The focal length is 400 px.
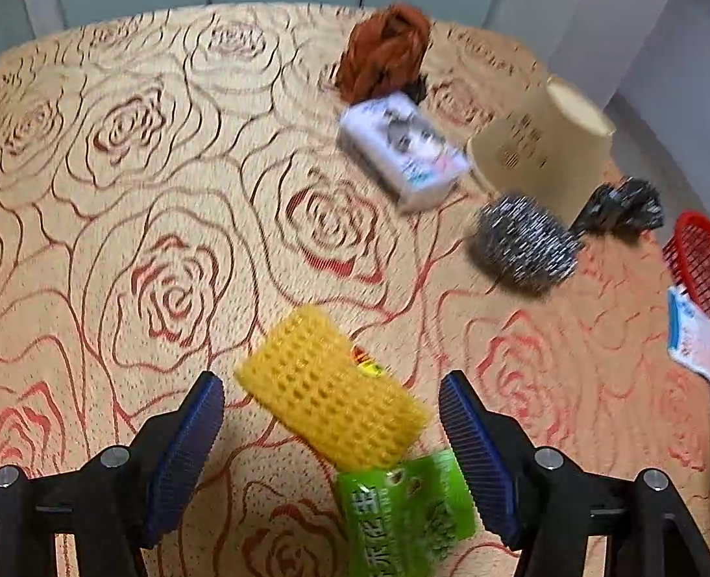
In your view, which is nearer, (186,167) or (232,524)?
(232,524)

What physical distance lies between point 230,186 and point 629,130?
2.299 meters

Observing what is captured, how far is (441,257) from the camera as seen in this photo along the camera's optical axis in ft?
0.728

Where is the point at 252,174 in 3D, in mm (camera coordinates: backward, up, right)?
(-227, 68, -61)

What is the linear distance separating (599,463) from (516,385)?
7.3cm

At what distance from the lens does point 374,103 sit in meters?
0.235

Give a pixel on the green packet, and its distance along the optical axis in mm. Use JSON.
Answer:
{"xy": [404, 521], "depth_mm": 136}

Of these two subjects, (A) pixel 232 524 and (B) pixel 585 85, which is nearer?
(A) pixel 232 524

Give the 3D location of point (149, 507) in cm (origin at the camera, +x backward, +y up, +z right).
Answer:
(-6.3, -4.4, -4.0)

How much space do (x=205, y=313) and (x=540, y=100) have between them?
21.3cm

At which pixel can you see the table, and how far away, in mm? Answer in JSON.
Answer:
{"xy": [69, 187], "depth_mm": 202}

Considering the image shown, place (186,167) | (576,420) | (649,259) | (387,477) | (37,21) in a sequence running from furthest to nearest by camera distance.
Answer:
(37,21)
(649,259)
(186,167)
(576,420)
(387,477)

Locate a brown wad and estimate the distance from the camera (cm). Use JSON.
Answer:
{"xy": [385, 47], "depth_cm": 21.2}

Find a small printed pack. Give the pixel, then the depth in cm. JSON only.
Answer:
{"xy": [404, 151], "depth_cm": 21.6}

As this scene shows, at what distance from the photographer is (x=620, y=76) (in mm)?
810

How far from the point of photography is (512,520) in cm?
6.6

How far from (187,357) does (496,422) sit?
0.138 m

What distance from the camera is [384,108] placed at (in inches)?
9.18

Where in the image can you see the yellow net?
[333, 391]

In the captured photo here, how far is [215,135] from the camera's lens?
23.8 centimetres

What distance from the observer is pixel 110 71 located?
0.858 feet

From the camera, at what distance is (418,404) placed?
0.167 m
